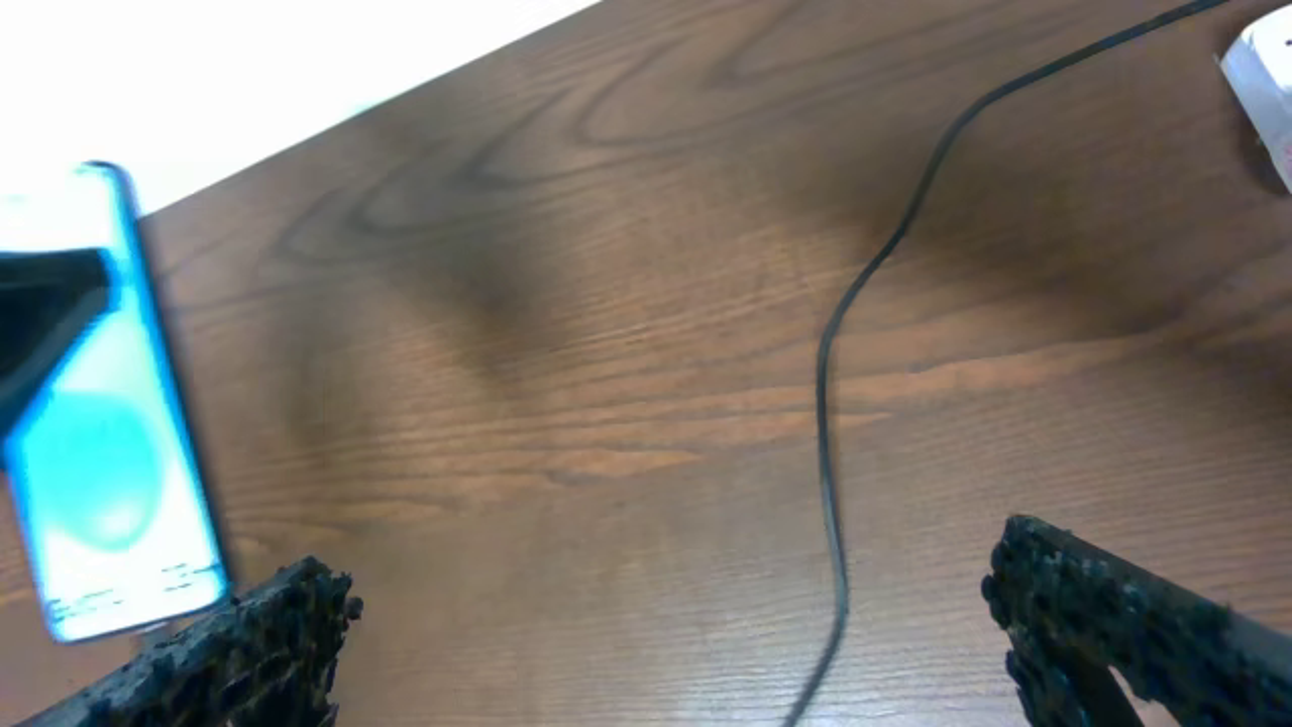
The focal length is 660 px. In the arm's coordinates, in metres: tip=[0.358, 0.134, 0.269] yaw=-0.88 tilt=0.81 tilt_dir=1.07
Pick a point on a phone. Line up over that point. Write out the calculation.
Phone: pixel (101, 451)
Where the gripper would land: (835, 580)
Offset right in the picture ≈ -0.208 m
Offset up in the picture ≈ 0.040 m
Picture right, in the arm's axes = (cos(yaw), sin(yaw)) = (cos(-0.88), sin(-0.88)) = (0.637, -0.771)
Picture up, in the arm's axes = (-sin(yaw), cos(yaw)) = (0.771, 0.637)
Move = offset right × picture right + offset up × picture up = -0.208 × (0.637, -0.771) + 0.040 × (0.771, 0.637) = (-0.102, 0.186) m
Goal = tip + move = (0.358, 0.134) + (-0.102, 0.186) = (0.256, 0.320) m
Distance to move = √((-0.102)² + 0.186²) = 0.212 m
Lined up before the move (within 0.02 m)? 0.212 ≥ 0.02, so no
